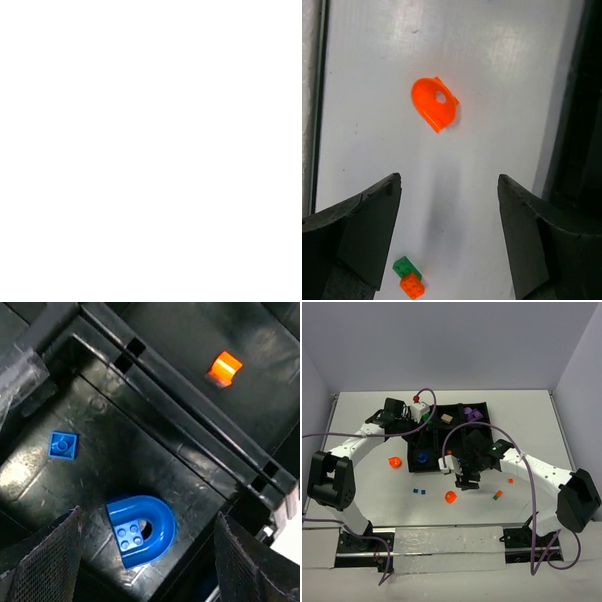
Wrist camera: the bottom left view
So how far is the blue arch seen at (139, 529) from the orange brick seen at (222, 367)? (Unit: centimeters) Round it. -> About 12 centimeters.
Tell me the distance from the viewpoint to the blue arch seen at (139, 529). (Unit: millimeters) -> About 240 millimeters.
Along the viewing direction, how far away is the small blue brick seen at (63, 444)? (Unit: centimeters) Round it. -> About 24 centimeters.
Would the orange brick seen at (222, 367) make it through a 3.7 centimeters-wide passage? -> Yes.
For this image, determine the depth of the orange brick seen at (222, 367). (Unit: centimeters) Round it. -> About 25 centimeters.
